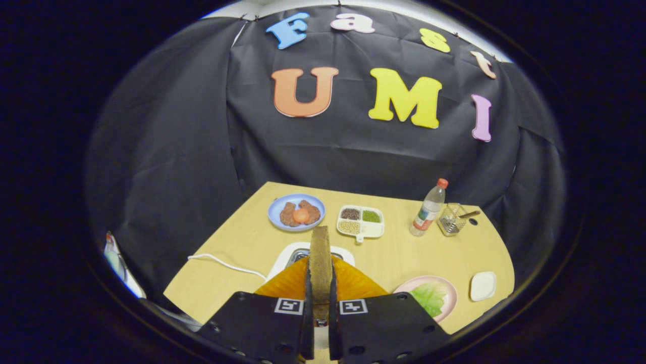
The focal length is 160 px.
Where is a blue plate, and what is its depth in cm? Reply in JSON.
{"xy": [297, 197], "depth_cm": 65.0}
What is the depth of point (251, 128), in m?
0.71
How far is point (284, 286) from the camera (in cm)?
8.4
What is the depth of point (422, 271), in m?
0.33
